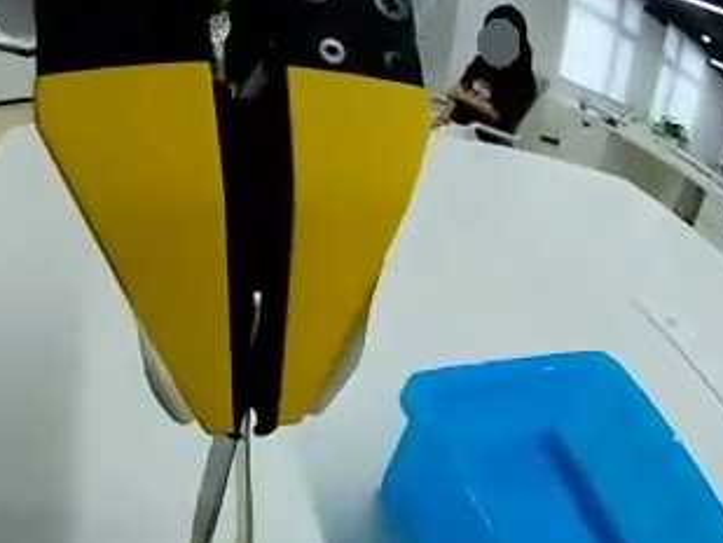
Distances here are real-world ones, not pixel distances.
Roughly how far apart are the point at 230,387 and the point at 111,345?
18.6cm

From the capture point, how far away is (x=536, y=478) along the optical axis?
203 mm

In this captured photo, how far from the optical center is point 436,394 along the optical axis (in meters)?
0.163

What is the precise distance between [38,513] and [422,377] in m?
0.142

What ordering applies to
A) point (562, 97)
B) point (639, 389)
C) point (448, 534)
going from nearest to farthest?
point (448, 534) < point (639, 389) < point (562, 97)

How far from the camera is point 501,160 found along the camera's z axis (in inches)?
28.88

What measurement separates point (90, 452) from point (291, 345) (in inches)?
5.73

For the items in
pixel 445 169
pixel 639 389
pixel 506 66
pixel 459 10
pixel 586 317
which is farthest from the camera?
pixel 459 10

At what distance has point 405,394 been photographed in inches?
6.18

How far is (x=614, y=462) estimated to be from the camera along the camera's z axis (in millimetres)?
195

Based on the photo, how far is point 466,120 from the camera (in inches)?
89.84

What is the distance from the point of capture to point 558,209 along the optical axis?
0.590 m

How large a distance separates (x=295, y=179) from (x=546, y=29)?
4822mm

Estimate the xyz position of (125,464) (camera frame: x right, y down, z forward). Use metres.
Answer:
(-0.086, 0.071, 0.158)

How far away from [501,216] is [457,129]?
1.764m

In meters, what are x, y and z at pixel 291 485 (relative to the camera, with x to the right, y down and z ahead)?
(-0.024, 0.079, 0.171)

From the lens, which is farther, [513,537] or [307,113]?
[513,537]

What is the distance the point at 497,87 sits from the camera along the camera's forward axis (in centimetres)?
220.1

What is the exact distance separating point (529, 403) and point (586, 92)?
5434 mm

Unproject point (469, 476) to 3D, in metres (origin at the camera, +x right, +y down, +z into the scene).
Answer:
(0.034, 0.056, 0.132)

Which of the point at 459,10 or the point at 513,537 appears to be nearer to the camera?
the point at 513,537

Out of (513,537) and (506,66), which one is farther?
(506,66)

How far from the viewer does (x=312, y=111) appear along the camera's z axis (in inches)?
2.27
